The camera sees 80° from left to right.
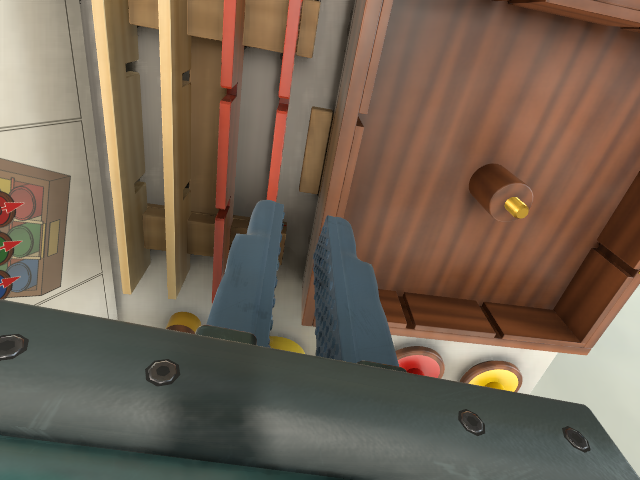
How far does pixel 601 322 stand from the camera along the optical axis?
0.817 ft

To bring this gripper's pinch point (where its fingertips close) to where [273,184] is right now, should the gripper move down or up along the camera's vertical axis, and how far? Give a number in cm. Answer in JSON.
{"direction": "up", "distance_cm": 2.5}

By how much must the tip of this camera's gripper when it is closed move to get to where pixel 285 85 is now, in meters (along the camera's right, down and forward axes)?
(-0.007, -0.066, 0.019)

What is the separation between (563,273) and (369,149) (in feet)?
0.558

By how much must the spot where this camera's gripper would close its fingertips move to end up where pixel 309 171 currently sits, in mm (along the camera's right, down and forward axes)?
(2, -37, 74)

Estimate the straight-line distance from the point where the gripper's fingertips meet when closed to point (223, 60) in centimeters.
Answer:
8.2

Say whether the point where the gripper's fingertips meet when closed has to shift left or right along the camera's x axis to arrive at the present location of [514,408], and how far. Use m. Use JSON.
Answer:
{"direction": "right", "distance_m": 0.044}

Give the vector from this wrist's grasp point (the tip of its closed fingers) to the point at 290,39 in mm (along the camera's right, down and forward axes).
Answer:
(-4, -81, 10)

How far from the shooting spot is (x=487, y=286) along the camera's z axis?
0.274 metres

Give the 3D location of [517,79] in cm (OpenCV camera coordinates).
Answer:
(10.5, -8.5, 20.3)

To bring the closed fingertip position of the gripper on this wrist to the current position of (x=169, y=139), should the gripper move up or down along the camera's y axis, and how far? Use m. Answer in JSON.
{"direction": "up", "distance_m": 0.044}

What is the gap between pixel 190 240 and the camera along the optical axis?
23.7 cm

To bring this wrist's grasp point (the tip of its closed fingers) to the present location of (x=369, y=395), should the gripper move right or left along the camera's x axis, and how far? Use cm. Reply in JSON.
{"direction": "right", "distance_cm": 1.6}

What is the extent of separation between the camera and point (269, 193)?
0.198 metres

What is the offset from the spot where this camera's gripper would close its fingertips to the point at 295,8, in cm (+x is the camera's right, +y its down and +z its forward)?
(-0.2, -9.1, 0.4)

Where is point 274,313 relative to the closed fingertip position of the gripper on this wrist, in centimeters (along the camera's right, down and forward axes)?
(-2.6, 6.0, 13.7)

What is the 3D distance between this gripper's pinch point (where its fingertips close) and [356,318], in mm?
62

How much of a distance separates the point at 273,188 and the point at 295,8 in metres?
0.080

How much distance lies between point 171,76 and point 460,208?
0.584 ft

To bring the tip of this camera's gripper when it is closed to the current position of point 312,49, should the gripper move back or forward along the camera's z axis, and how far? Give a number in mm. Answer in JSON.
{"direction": "forward", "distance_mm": 33}
